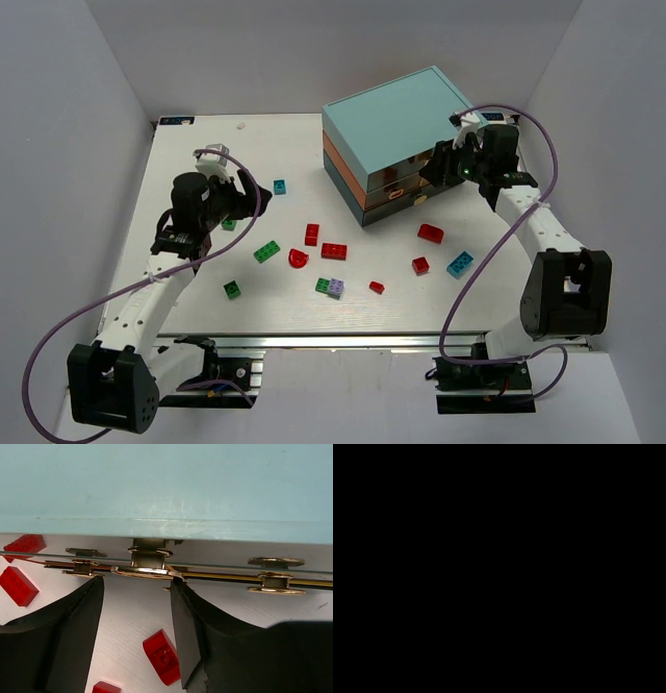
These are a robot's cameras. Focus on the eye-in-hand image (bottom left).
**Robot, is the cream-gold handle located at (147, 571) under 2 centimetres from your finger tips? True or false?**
false

